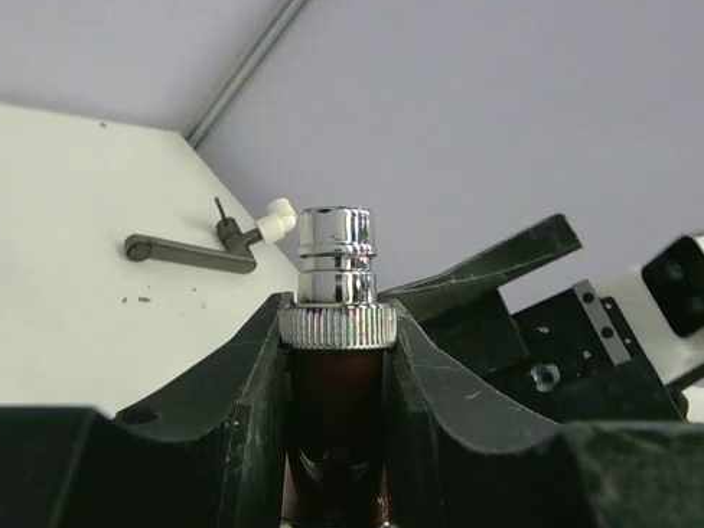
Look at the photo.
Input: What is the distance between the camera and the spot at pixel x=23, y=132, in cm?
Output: It's 63.5 centimetres away.
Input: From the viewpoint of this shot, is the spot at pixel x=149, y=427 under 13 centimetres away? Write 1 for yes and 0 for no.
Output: 1
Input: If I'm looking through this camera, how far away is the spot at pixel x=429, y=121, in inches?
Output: The depth is 32.6 inches.
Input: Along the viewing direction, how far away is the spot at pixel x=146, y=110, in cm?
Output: It's 85.8 centimetres away.
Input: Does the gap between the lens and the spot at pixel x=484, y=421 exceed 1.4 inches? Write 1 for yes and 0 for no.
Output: 1
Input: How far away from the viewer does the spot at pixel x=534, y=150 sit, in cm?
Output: 77.7 centimetres, roughly.
